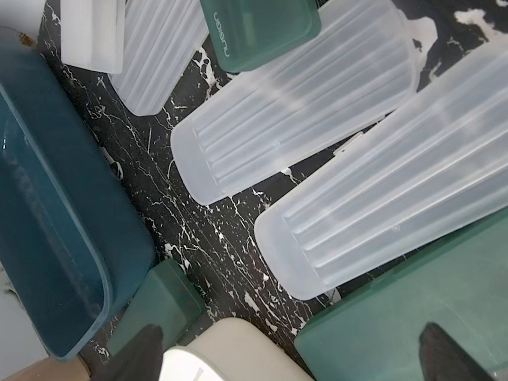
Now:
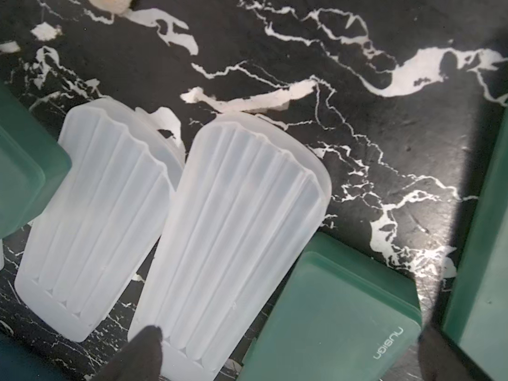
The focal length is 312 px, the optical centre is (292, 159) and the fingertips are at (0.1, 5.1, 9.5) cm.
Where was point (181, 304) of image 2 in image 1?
[328, 212]
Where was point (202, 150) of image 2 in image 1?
[462, 70]
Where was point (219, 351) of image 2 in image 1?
[345, 268]
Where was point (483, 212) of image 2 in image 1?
out of view
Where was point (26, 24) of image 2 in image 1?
out of view
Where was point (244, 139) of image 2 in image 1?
out of view
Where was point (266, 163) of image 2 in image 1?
out of view
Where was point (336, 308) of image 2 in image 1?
out of view
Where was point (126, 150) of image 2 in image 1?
[370, 46]
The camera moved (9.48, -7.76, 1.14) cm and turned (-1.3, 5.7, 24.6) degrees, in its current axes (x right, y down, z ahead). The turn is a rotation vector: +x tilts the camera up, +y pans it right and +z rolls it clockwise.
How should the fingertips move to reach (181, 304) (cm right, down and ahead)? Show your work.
In image 1: (328, 212)
Lens distortion: small
With the camera's turn undone = (328, 212) rotated by (1.3, -5.7, -24.6) degrees = (315, 191)
Parallax in x = 315 - 181 = 134 px
Pixels from centre = 315 - 292 = 23 px
Depth = (focal length * move right - pixels from centre * move ahead) / parallax = (312 * 9.48 - 23 * 1.14) / 134 = (2957.76 - 26.22) / 134 = 2931.54 / 134 = 21.9 cm
Right of the camera ≈ -7.8 cm
Down from the camera ≈ 9.5 cm
From the fingertips = (right, down, depth) - fingertips = (-7.8, 9.5, 21.9) - (0.1, 5.1, 9.5) = (-7.9, 4.4, 12.4) cm
Would the fingertips close on that exact spot? no
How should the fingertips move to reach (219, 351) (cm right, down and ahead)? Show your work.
In image 1: (345, 268)
Lens distortion: small
With the camera's turn undone = (345, 268) rotated by (1.3, -5.7, -24.6) degrees = (352, 234)
Parallax in x = 352 - 219 = 133 px
Pixels from centre = 352 - 292 = 60 px
Depth = (focal length * move right - pixels from centre * move ahead) / parallax = (312 * 9.48 - 60 * 1.14) / 133 = (2957.76 - 68.4) / 133 = 2889.36 / 133 = 21.7 cm
Right of the camera ≈ -5.1 cm
Down from the camera ≈ 12.4 cm
From the fingertips = (right, down, depth) - fingertips = (-5.1, 12.4, 21.7) - (0.1, 5.1, 9.5) = (-5.2, 7.3, 12.2) cm
Would the fingertips close on that exact spot? no
